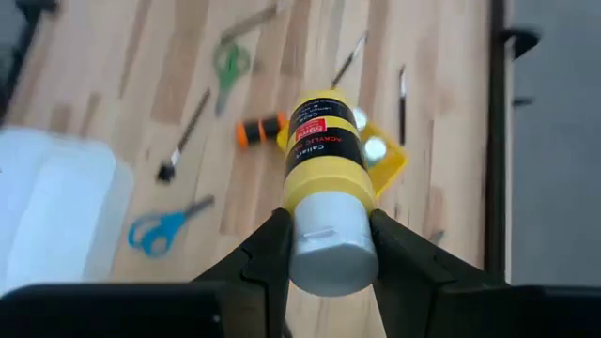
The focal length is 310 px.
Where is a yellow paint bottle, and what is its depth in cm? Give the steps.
Pixel: (329, 189)
Edges: (284, 195), (373, 191)
Span in the image = √((373 − 284)² + (195 − 191)²) = 89 px
Actual span ≈ 3.0 cm
Distance from the camera = focal length × actual span ÷ span in the image = 310 × 3.0 ÷ 89 = 10.4 cm
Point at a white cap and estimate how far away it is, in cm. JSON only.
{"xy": [334, 258], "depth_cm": 8.4}
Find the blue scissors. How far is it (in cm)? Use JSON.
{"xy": [161, 224], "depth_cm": 41.7}
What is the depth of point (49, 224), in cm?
40.1
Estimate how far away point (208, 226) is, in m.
0.428
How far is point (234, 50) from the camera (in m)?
0.481
